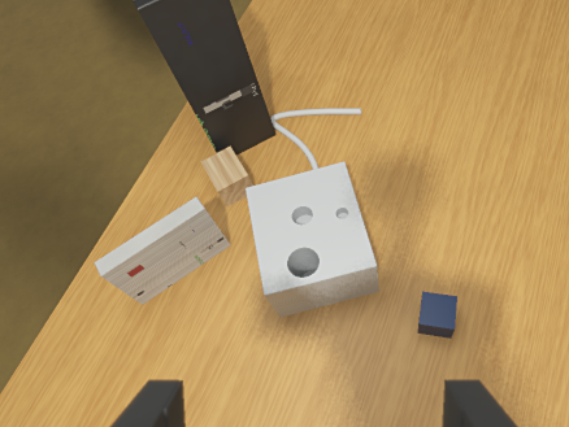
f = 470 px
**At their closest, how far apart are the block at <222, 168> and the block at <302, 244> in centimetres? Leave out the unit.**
3

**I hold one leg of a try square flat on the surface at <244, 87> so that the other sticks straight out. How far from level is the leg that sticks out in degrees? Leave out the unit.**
0

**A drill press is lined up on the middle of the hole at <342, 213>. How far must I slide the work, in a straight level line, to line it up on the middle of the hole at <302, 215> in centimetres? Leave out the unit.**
3

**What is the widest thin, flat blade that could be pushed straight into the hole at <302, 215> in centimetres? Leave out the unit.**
2

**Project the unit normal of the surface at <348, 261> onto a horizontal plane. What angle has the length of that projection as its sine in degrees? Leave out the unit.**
0

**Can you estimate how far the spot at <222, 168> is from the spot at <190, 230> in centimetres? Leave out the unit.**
9

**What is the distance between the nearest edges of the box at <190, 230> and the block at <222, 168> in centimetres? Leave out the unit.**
3

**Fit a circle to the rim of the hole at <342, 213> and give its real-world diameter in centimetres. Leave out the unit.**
1

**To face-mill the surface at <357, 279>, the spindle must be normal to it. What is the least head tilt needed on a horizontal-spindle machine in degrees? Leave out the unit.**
0

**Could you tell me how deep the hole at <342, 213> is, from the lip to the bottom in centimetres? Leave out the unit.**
1

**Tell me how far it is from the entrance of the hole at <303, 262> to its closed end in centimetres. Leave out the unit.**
5

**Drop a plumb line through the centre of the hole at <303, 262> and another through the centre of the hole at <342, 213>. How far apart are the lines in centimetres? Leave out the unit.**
5

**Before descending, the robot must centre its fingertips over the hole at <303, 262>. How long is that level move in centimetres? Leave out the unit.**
14

